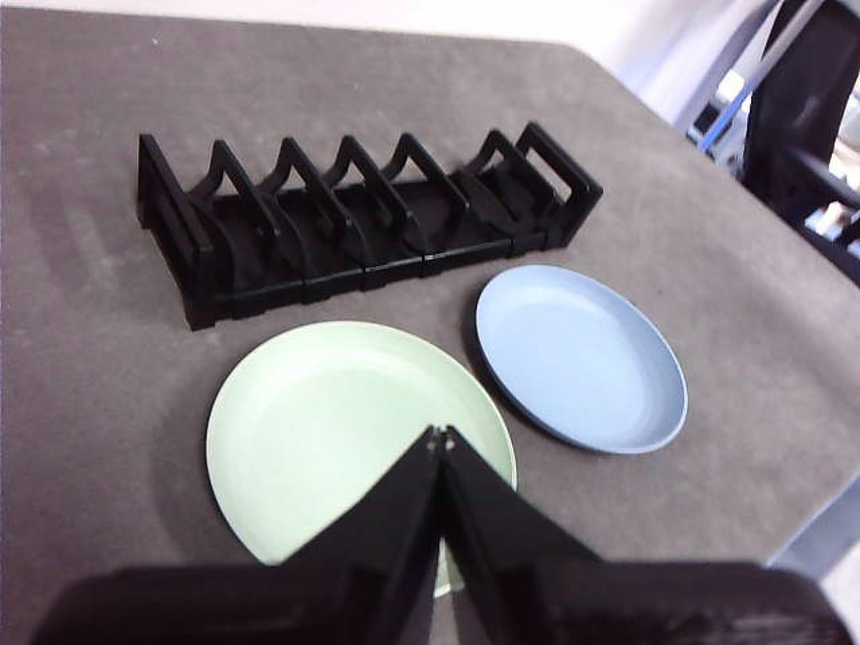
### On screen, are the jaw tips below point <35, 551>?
No.

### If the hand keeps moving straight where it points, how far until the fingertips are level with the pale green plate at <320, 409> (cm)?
Approximately 25.6 cm.

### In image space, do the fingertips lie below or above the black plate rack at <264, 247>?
Below.

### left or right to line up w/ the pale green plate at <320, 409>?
Left.

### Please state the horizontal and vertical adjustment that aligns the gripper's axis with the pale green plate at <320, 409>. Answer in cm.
Left 8.2 cm, down 13.0 cm.

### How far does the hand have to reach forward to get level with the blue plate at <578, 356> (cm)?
Approximately 38.7 cm.

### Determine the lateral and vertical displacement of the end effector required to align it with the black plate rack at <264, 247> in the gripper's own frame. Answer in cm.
Left 12.3 cm, down 2.8 cm.

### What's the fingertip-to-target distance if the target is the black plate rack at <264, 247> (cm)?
Approximately 32.9 cm.

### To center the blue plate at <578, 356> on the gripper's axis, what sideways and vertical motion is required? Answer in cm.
Right 12.4 cm, down 14.8 cm.

